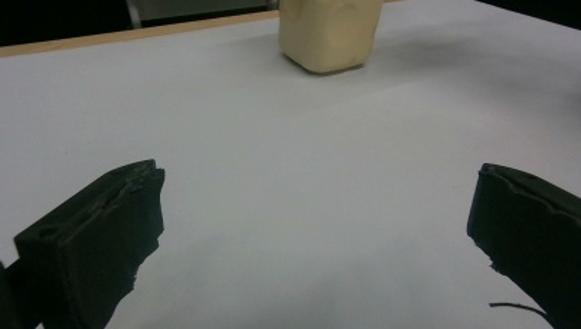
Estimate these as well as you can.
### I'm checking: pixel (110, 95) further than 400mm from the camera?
Nope

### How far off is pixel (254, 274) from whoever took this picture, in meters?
Close to 0.154m.

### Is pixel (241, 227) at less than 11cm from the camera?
Nope

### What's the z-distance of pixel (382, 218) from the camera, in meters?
It's roughly 0.185m from the lens.

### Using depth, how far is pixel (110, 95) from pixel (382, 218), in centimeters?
roughly 24.7cm

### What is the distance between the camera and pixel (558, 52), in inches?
About 15.8in.

